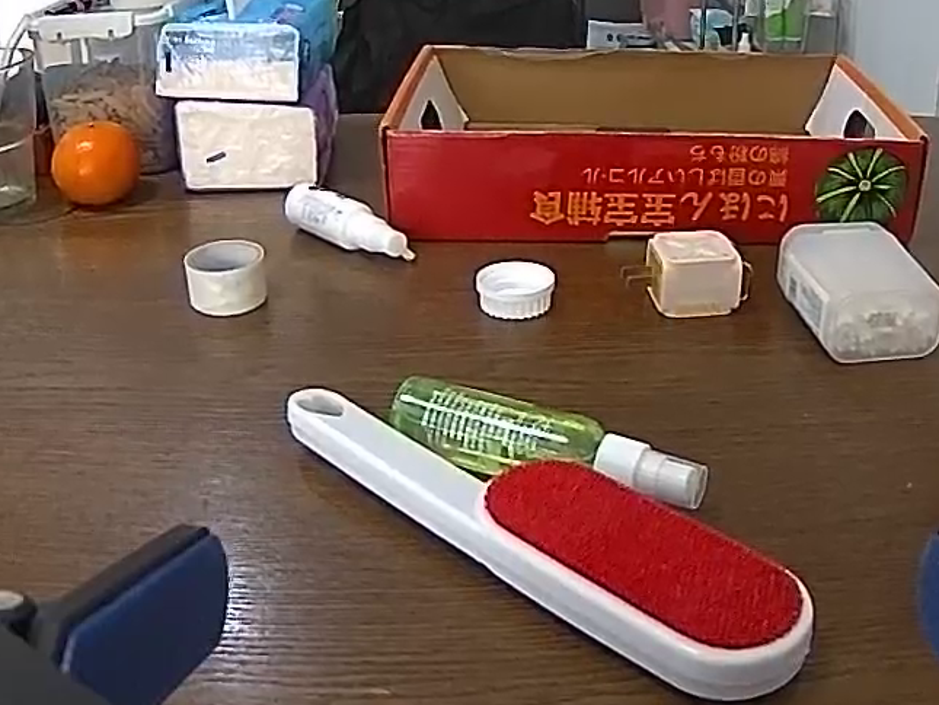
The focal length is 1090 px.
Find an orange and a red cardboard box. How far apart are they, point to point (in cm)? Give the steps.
Orange: at (92, 166), depth ~ 70.1 cm
Red cardboard box: at (497, 146), depth ~ 63.9 cm
Difference in the image plane ~ 28.8 cm
Depth difference = 70.1 - 63.9 = 6.2 cm
Total distance = sqrt(difference in the image plane**2 + depth difference**2) = sqrt(28.8**2 + 6.2**2) = 29.5 cm
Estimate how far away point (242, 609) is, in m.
0.366
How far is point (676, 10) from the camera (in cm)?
298.2
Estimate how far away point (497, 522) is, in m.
0.376
